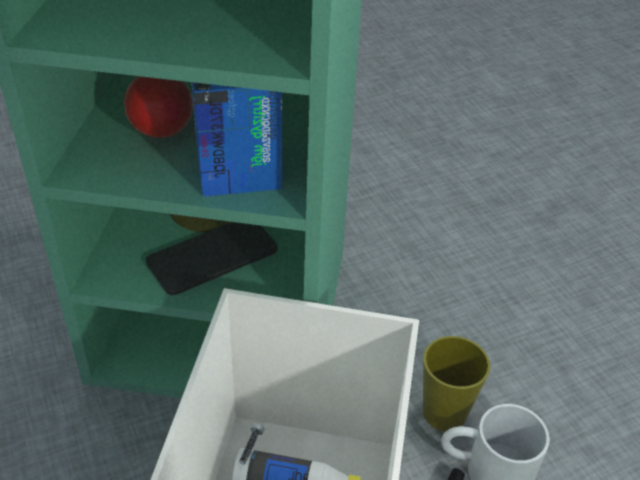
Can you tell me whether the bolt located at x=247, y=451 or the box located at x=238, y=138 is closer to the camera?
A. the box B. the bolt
A
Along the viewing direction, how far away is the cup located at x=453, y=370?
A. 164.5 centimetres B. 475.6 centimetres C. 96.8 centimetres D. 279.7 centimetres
C
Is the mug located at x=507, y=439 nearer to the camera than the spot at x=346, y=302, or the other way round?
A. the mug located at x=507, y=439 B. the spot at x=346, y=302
A
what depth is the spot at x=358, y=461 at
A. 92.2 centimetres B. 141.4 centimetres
A
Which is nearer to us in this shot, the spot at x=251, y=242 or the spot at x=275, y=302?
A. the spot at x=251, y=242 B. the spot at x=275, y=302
B
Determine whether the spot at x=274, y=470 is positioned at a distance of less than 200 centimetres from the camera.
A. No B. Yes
B
